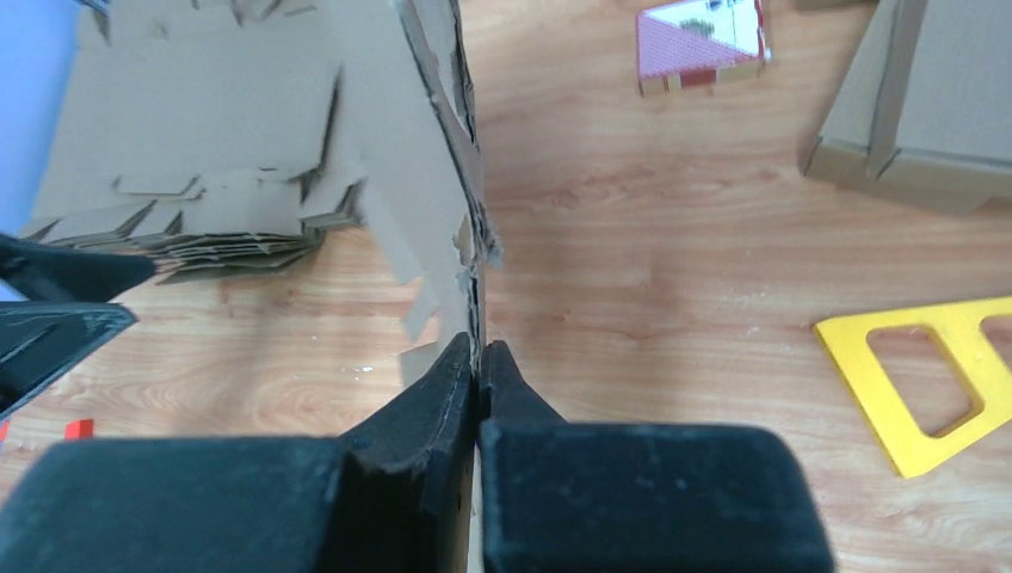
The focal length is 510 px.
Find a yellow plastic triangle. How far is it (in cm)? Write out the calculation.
Location: (918, 450)
Opposite edges: (912, 309), (932, 469)
Apparent size = √((932 − 912)² + (469 − 309)²) = 161 px
Physical size ≈ 8.9 cm
Distance from the camera = focal length × physical size ÷ apparent size = 510 × 8.9 ÷ 161 = 28.2 cm
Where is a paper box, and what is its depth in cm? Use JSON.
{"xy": [838, 155], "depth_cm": 30.9}
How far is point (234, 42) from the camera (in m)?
0.60
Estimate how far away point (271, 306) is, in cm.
51.0
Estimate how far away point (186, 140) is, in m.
0.59
